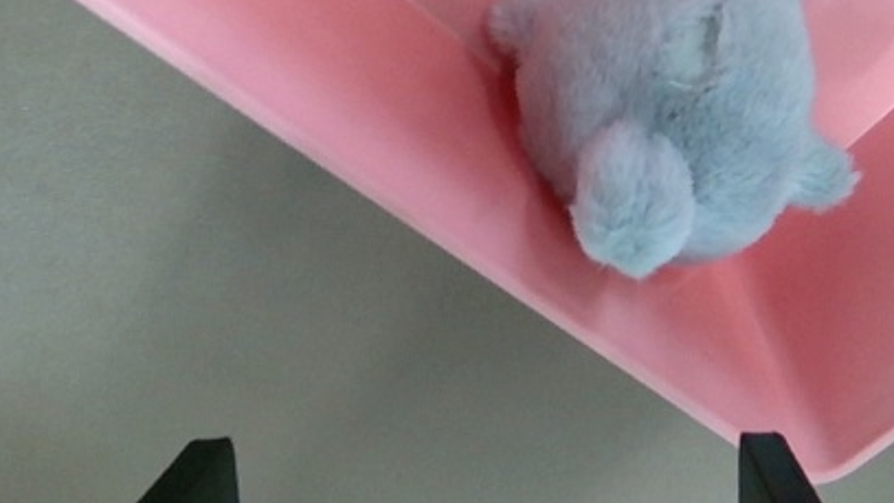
**Question:** To keep clear of the plush toy, which way should the gripper head, left or right, from the camera's view?
A. left B. right
**Answer:** A. left

**Question:** A card covers exactly one half of the image, right or left. Which half must it be if the plush toy is showing?
A. left B. right
**Answer:** A. left

